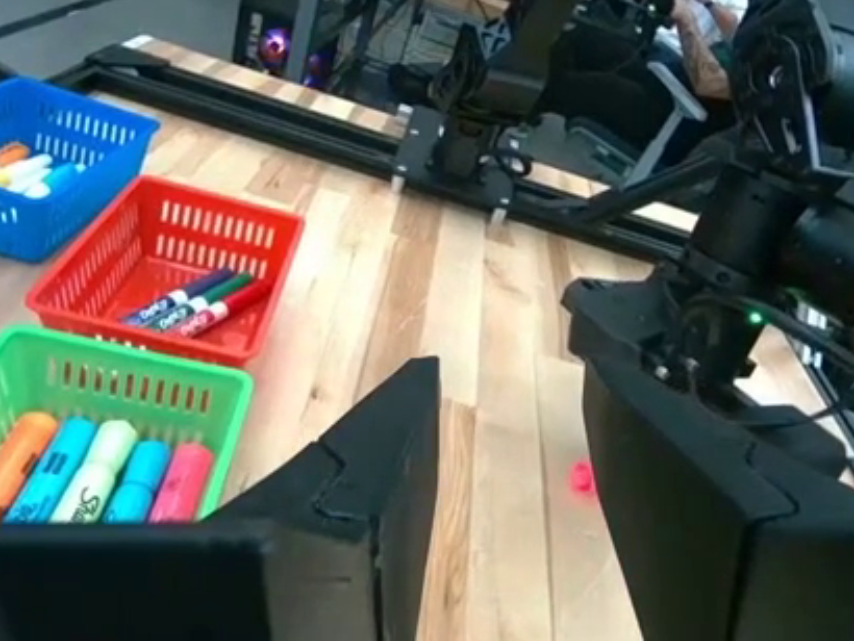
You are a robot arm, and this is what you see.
If the robot picked up the pink marker at pixel (190, 481), which way would it have to carry it in the image to reach the red basket at pixel (171, 232), down or up?
Answer:
Up
camera frame: the location of the pink marker at pixel (190, 481) relative to the green basket at pixel (61, 373), as left/right, up/down, forward/back distances? A rough figure will do.
Answer:
Right: 0.06 meters, down: 0.05 meters, back: 0.00 meters
Is the red basket at pixel (171, 232) to the right of the robot's fingers? True or false?
Answer:
False
If the red basket at pixel (171, 232) were pushed to the pink marker at pixel (190, 481), would it move closer to the viewer or farther from the viewer?
Answer:
Closer
